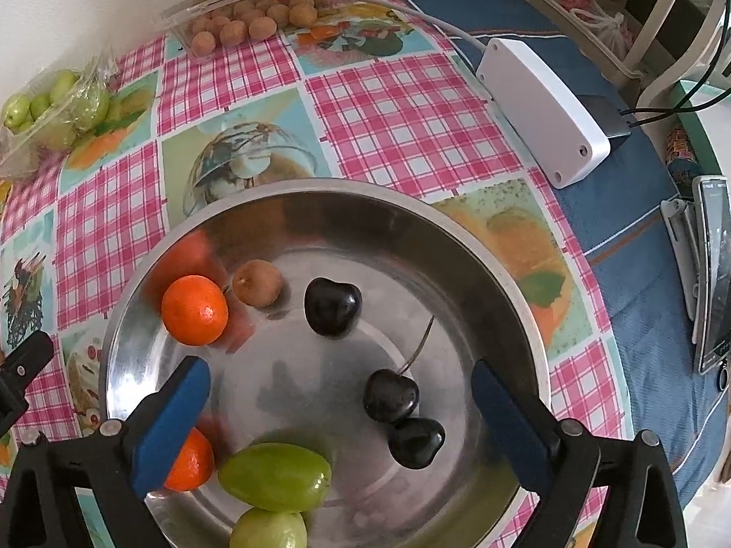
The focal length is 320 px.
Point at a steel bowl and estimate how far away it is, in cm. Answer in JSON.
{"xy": [391, 528], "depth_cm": 13.6}
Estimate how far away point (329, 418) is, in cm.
15.9
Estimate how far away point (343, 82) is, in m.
0.215
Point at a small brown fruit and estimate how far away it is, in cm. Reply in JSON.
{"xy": [256, 283], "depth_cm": 15.7}
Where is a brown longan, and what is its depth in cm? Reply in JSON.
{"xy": [303, 16], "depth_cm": 23.0}
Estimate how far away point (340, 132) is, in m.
0.203
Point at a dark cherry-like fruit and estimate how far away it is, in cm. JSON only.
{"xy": [332, 304], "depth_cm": 15.3}
